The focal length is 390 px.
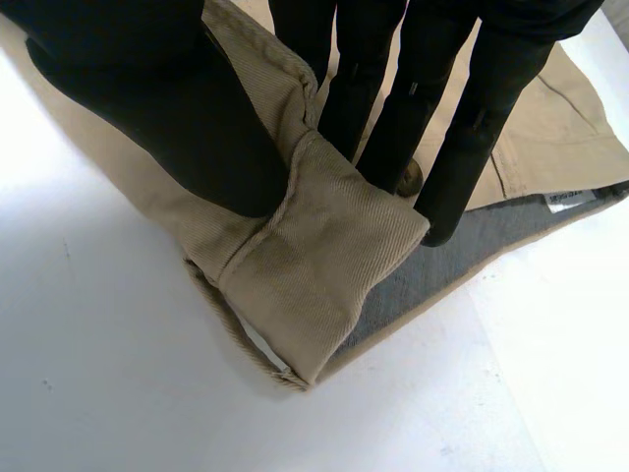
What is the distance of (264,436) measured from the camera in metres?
0.139

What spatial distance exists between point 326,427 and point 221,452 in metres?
0.040

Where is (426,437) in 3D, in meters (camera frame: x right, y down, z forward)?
(0.048, 0.086, 0.161)

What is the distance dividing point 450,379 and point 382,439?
1.65 inches

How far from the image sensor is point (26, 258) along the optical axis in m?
0.132

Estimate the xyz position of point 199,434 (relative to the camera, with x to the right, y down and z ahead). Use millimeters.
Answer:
(-39, 69, 133)

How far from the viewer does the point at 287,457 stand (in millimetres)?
139

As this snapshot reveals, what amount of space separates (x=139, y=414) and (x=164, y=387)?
0.036 ft

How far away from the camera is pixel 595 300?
235 millimetres

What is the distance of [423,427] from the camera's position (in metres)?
0.162

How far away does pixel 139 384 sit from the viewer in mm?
132

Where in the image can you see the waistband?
(314, 265)

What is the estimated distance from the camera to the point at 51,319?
0.424 feet

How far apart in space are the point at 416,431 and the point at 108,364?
0.402 feet

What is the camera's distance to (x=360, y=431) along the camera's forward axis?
152mm
